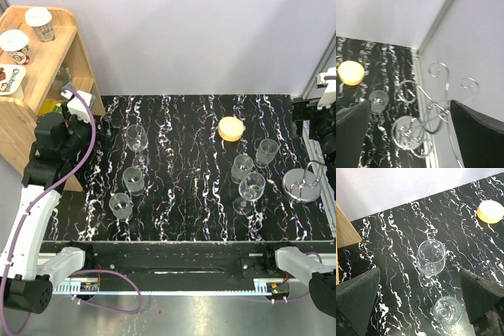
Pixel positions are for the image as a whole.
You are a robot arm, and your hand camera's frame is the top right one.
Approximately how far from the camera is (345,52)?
65.5 cm

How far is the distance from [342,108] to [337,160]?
530 mm

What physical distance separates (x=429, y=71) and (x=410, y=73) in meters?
0.105

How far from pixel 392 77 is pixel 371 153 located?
35.4 cm

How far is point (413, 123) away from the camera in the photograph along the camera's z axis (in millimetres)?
612

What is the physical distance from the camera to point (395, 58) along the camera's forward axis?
2.468 feet

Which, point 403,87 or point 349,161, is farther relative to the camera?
point 403,87

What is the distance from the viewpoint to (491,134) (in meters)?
0.074

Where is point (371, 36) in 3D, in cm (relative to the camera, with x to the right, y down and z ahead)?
(-26.0, -25.4, 71.6)

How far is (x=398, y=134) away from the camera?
568mm

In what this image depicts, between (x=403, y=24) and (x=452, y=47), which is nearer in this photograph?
(x=452, y=47)

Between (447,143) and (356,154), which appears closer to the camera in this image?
(356,154)

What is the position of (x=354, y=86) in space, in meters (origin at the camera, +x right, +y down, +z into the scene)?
(-0.293, 0.010, 0.594)

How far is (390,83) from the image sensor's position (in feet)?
2.186

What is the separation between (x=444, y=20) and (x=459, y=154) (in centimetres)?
57.3

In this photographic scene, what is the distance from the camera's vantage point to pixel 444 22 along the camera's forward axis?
0.647m

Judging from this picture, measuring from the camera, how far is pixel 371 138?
1.719 ft

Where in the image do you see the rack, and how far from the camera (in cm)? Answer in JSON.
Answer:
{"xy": [410, 119], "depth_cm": 61.6}
